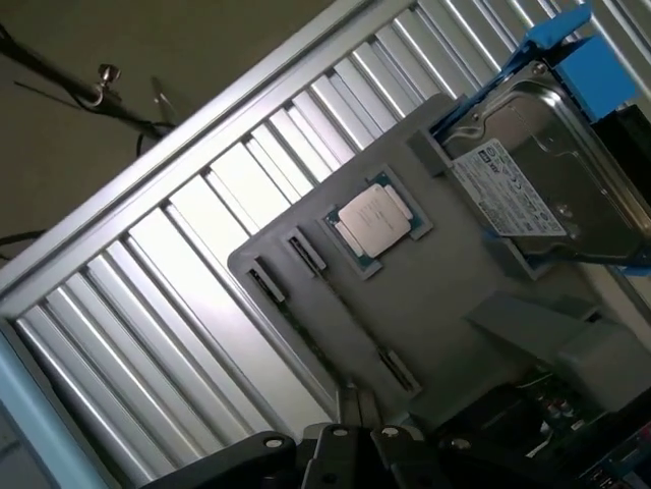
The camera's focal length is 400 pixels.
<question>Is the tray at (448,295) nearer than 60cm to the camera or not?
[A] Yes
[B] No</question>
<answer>[A]</answer>
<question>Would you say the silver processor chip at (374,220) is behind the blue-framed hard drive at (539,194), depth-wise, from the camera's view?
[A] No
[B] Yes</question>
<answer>[B]</answer>
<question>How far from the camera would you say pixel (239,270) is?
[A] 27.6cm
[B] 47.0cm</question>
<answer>[A]</answer>
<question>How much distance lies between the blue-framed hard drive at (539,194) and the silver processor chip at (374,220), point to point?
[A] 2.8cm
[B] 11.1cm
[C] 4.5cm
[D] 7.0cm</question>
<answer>[B]</answer>
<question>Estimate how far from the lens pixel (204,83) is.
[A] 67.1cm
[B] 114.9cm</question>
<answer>[B]</answer>
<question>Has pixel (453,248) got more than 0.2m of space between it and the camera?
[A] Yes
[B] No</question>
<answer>[A]</answer>
